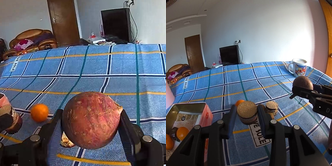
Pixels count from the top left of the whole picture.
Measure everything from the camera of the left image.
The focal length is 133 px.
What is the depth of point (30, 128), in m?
0.220
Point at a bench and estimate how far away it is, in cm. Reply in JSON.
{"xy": [153, 102], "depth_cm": 23.1}
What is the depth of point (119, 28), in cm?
164.0
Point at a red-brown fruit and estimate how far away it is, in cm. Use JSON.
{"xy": [91, 120], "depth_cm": 9.1}
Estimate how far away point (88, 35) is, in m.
3.715
